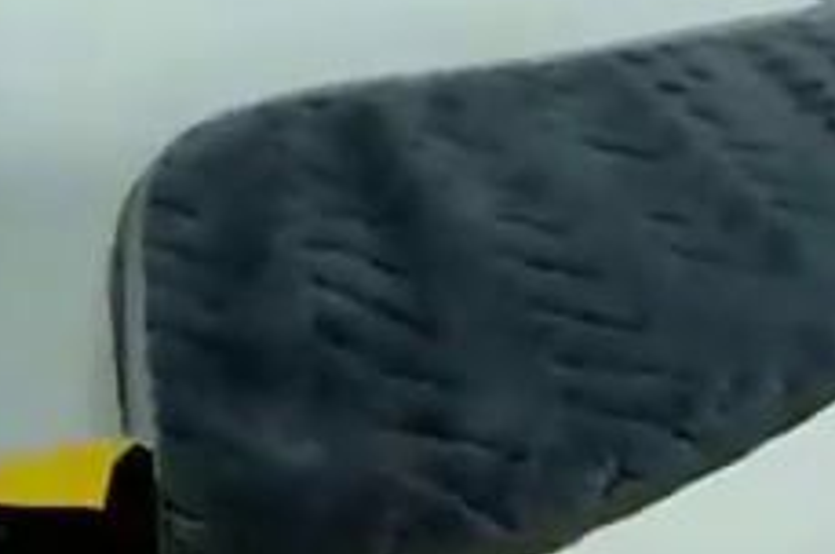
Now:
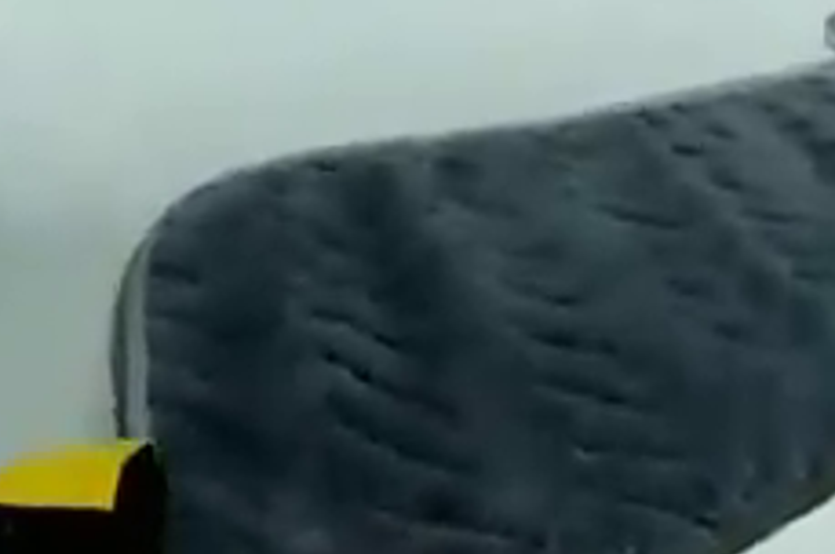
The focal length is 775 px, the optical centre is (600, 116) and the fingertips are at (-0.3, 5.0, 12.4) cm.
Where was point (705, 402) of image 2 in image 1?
[684, 323]
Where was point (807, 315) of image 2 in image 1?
[784, 243]
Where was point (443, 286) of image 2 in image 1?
[427, 216]
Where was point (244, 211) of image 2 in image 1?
[239, 148]
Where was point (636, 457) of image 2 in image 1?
[616, 373]
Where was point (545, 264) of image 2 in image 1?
[529, 194]
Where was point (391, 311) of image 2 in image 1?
[385, 238]
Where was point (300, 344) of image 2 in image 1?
[291, 272]
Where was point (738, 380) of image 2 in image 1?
[716, 304]
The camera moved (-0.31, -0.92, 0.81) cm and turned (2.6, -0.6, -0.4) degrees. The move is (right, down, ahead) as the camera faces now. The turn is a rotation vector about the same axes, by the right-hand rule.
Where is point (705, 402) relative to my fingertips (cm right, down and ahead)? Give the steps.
Match in image 1: (684, 323)
Lens distortion: too large to triangulate
Estimated depth ≈ 18.4 cm
Right of the camera ≈ 2.6 cm
Down from the camera ≈ 7.2 cm
Offset = (right, down, depth) - fingertips = (2.6, 7.2, 18.4) - (-0.3, 5.0, 12.4) = (2.9, 2.2, 6.0) cm
Between the fingers? no
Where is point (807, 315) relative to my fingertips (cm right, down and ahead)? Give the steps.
Match in image 1: (784, 243)
Lens distortion: too large to triangulate
Estimated depth ≈ 21.5 cm
Right of the camera ≈ 6.0 cm
Down from the camera ≈ 5.8 cm
Offset = (right, down, depth) - fingertips = (6.0, 5.8, 21.5) - (-0.3, 5.0, 12.4) = (6.3, 0.8, 9.1) cm
Between the fingers? no
